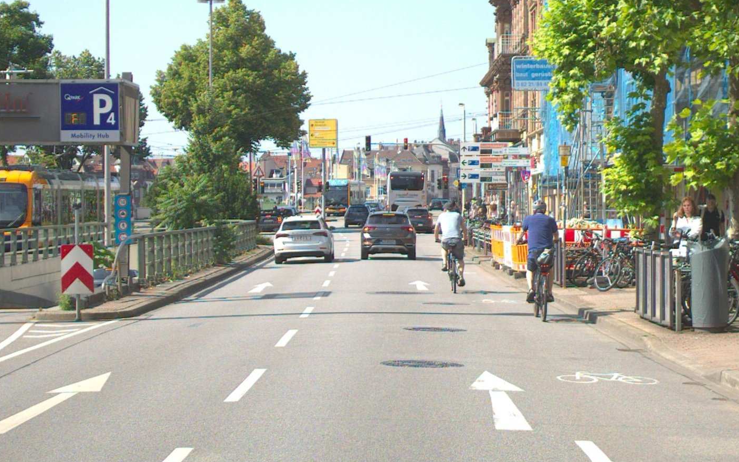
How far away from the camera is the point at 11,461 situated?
11.6 meters

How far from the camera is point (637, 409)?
14560 mm

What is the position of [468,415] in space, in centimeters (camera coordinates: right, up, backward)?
(76, -141, -1387)

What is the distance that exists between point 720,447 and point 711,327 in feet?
31.9

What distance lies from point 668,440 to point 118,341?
1090 centimetres

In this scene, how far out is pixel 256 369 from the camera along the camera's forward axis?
58.7 feet

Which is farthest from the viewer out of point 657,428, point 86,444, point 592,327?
point 592,327

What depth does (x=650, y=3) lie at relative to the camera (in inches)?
993

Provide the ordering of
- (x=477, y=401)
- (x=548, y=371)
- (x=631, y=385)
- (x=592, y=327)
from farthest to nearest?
(x=592, y=327) > (x=548, y=371) > (x=631, y=385) > (x=477, y=401)

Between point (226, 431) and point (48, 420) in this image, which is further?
point (48, 420)

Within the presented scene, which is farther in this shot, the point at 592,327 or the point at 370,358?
the point at 592,327

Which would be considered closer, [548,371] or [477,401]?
[477,401]

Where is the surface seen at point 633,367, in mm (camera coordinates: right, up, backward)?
(2778, -1423, -18837)

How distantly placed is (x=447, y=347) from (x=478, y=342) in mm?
717

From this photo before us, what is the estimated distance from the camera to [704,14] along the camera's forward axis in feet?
89.2

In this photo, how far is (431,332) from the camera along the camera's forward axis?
22887 millimetres

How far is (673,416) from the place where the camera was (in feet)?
46.0

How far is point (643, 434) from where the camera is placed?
42.4 ft

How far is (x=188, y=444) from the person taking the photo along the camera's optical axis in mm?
12186

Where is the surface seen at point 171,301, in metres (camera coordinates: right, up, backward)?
(-3.45, -1.23, -31.51)

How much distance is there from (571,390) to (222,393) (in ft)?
10.1

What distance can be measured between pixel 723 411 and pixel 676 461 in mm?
3280

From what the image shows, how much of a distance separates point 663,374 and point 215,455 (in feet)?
25.0
